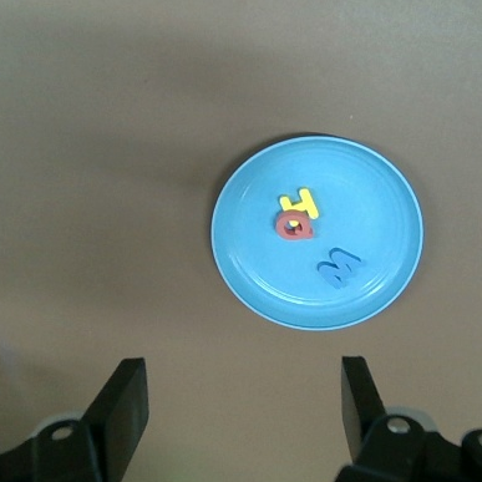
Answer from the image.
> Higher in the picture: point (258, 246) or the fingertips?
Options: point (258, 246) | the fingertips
point (258, 246)
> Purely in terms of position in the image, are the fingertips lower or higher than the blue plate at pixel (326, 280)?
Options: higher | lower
lower
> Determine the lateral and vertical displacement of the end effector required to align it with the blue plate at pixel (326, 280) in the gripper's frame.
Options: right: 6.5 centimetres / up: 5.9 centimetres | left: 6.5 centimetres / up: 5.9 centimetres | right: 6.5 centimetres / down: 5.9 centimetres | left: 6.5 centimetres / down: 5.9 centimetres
right: 6.5 centimetres / down: 5.9 centimetres
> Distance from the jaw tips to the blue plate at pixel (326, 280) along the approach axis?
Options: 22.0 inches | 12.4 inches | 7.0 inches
12.4 inches
